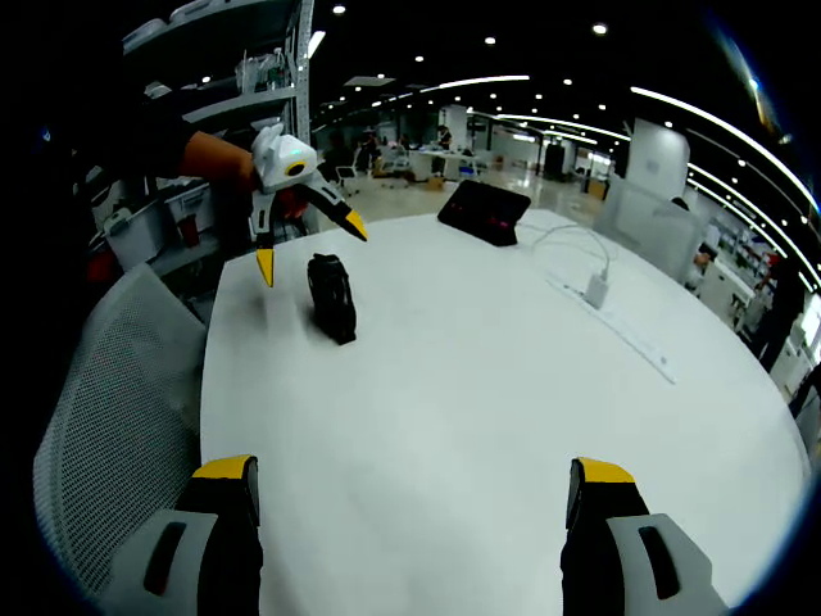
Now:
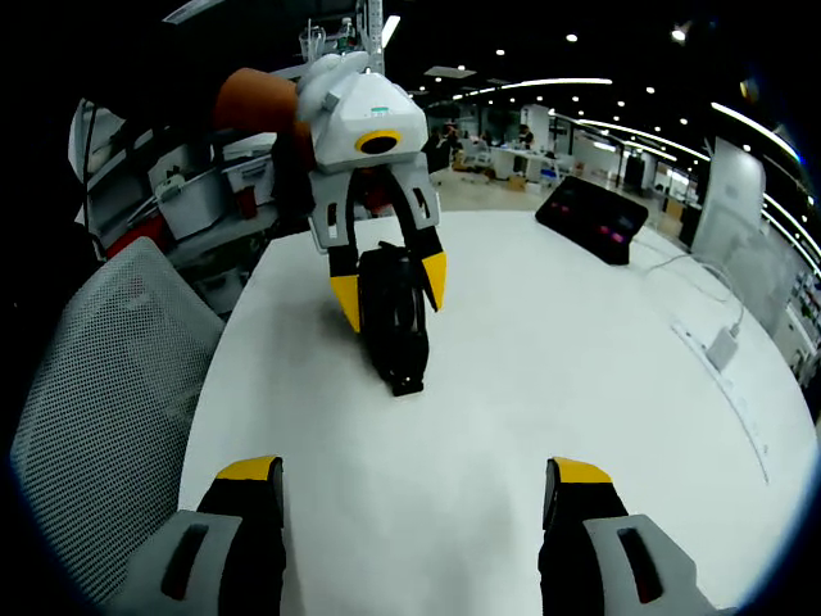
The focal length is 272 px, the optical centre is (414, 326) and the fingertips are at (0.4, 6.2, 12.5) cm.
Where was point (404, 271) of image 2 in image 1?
[339, 268]
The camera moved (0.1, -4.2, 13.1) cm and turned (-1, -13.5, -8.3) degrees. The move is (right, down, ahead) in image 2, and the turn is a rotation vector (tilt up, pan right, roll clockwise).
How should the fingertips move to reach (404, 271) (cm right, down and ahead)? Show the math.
Match in image 1: (339, 268)
Lens distortion: too large to triangulate
Depth by eye ≈ 18.4 cm
Right of the camera = (x - centre x) · depth / focal length = (404 - 414) · 18.4 / 272 = -0.7 cm
Down from the camera = (y - centre y) · depth / focal length = (271 - 326) · 18.4 / 272 = -3.7 cm
Offset = (right, down, depth) - fingertips = (-0.7, -3.7, 18.4) - (0.4, 6.2, 12.5) = (-1.1, -9.9, 5.9) cm
Between the fingers? no
